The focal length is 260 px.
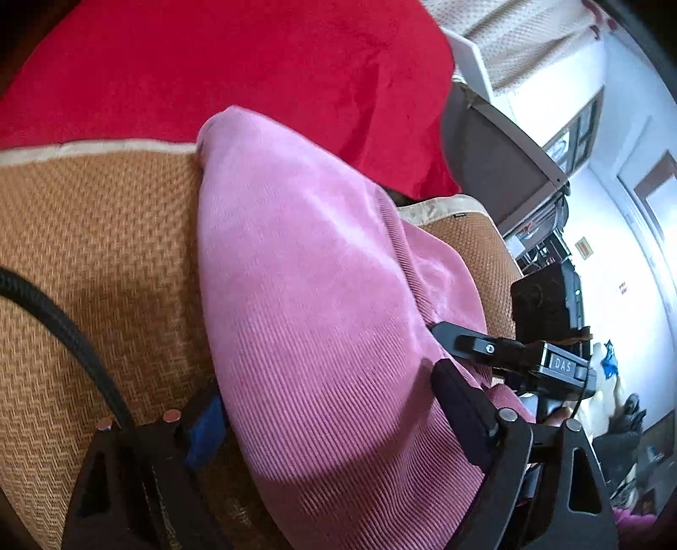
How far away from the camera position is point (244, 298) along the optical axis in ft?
0.34

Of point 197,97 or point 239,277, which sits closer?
point 239,277

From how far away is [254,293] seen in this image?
0.10 meters

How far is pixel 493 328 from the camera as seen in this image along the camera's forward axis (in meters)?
0.47

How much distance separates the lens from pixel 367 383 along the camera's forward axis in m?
0.10

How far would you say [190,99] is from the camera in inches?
8.40

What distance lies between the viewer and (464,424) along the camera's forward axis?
0.257 ft

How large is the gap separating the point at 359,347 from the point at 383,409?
0.094ft

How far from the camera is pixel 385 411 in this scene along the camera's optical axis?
97 mm

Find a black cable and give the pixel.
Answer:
[64, 330]

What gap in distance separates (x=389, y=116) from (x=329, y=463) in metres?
0.52

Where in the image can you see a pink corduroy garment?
(322, 296)

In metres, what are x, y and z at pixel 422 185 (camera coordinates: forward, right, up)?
(0.583, 0.213, 0.264)

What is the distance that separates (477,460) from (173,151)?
1.042 feet

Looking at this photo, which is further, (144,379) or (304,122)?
(304,122)

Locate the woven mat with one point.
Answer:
[97, 237]

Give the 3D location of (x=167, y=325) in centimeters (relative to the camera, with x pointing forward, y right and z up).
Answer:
(12.2, -9.5, -1.9)

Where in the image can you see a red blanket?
(220,64)

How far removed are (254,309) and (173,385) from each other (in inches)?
2.58

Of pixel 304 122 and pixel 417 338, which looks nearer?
pixel 417 338

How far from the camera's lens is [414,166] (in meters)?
0.53
